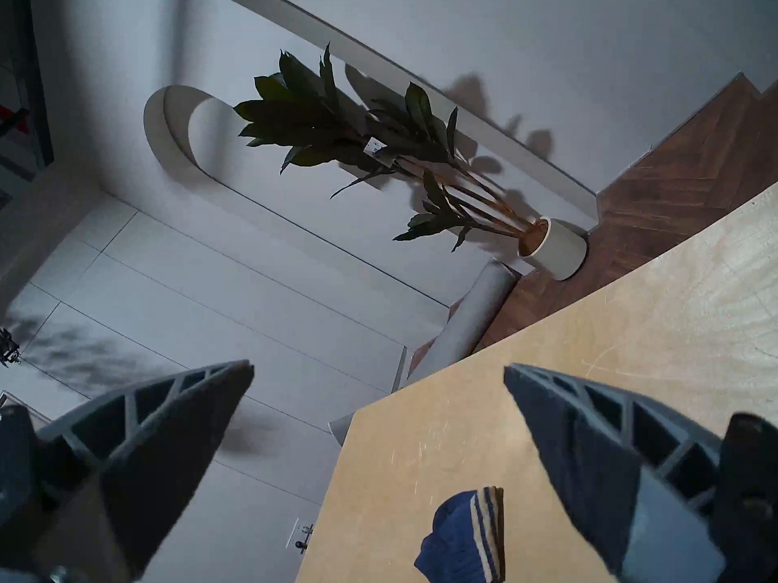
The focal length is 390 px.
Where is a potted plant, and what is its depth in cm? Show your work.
Pixel: (302, 112)
Edges: (259, 76), (580, 264)
Size in pixels = sqrt((580 - 259)^2 + (264 - 76)^2) = 372 px
Real size ≈ 147.0 cm
Depth = focal length * real size / size in pixels = 390 * 147.0 / 372 = 154.1 cm
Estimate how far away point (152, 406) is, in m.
0.08
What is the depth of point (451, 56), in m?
1.56
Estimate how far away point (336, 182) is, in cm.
224.3
